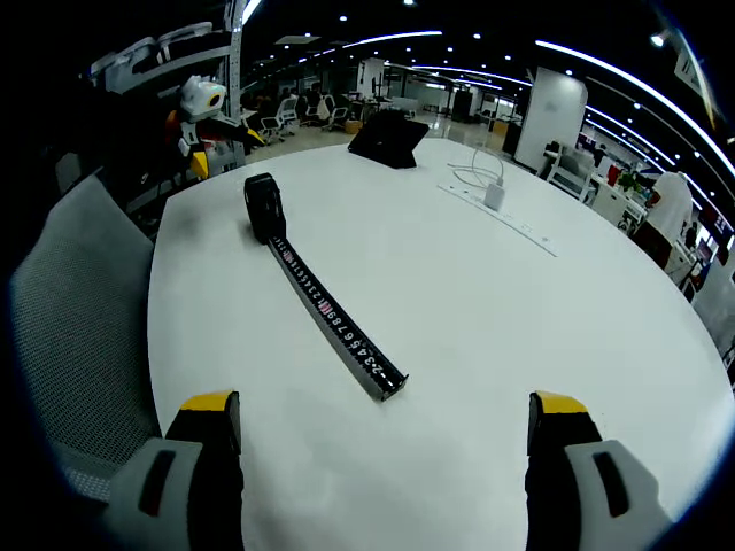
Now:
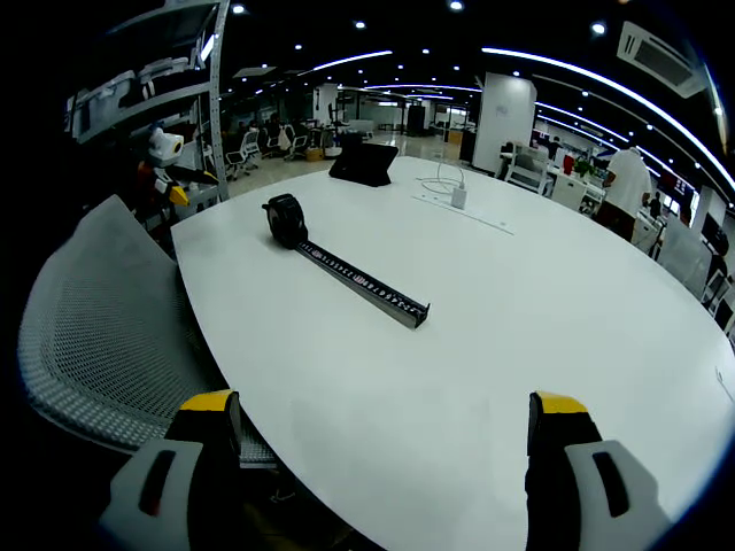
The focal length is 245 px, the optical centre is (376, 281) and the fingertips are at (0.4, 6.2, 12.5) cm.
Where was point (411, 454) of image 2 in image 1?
out of view
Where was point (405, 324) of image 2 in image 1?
[369, 393]
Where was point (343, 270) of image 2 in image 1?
[310, 288]
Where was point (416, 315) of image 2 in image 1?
[386, 384]
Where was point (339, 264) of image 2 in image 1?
[307, 277]
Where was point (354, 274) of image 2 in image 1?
[321, 298]
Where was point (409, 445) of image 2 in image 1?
out of view
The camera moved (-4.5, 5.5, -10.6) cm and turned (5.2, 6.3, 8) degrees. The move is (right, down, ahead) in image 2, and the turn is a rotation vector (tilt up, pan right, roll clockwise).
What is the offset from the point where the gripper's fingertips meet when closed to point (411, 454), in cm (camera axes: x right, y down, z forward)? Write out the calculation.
Match in image 1: out of view, so can't triangulate
Depth by eye ≈ 16.4 cm
Right of the camera ≈ 2.9 cm
Down from the camera ≈ 14.2 cm
Offset = (right, down, depth) − fingertips = (2.9, 14.2, 16.4) − (0.4, 6.2, 12.5) = (2.5, 8.0, 3.9) cm
Between the fingers? no
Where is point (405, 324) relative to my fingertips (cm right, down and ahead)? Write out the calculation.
Match in image 1: (369, 393)
Lens distortion: small
With the camera's turn undone = (369, 393) rotated by (-5.2, -6.3, -8) degrees = (359, 424)
Parallax in y = 424 − 324 = 100 px
Pixels from centre = 424 − 281 = 143 px
Depth = (focal length × move down − pixels from centre × move ahead) ÷ parallax = (245 × 5.5 − 143 × (-10.6)) ÷ 100 = (1347.5 − (-1515.8)) ÷ 100 = 2863.3 ÷ 100 = 28.6 cm
Right of the camera = (x − centre x) × depth ÷ focal length = (405 − 376) × 28.6 ÷ 245 = 3.4 cm
Down from the camera = (y − centre y) × depth ÷ focal length = (324 − 281) × 28.6 ÷ 245 = 5.0 cm
Offset = (right, down, depth) − fingertips = (3.4, 5.0, 28.6) − (0.4, 6.2, 12.5) = (3.0, -1.2, 16.1) cm
Between the fingers? no
